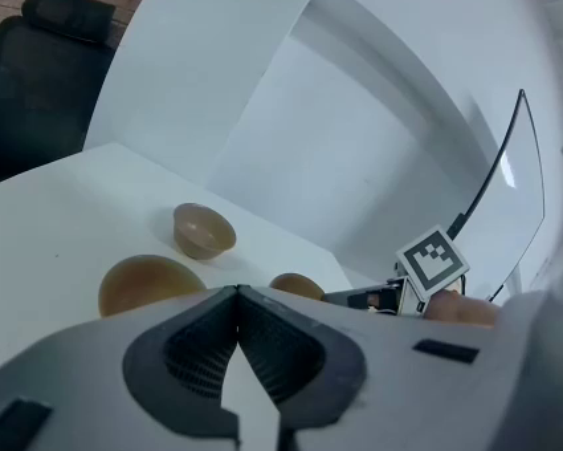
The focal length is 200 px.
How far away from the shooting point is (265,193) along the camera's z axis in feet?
2.53

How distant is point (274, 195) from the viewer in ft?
2.57

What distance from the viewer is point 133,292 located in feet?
0.59

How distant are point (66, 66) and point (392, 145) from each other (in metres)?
1.25

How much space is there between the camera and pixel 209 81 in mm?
398

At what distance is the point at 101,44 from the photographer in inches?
12.07

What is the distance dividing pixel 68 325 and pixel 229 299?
0.589 feet

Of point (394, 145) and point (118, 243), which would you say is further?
point (394, 145)

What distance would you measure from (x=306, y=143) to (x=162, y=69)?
0.54m

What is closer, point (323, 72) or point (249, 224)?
point (249, 224)

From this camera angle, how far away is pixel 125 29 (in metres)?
0.36

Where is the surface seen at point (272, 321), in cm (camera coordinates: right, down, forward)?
(-0.3, 4.0, 8.2)

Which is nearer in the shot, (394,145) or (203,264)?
(203,264)

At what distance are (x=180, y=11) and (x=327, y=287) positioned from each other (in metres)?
0.81

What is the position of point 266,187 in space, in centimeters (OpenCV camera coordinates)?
(-5.3, -14.5, 76.2)

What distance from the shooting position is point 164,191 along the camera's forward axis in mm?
393

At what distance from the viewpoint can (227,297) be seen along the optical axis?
0.320 feet

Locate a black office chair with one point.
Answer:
(39,105)
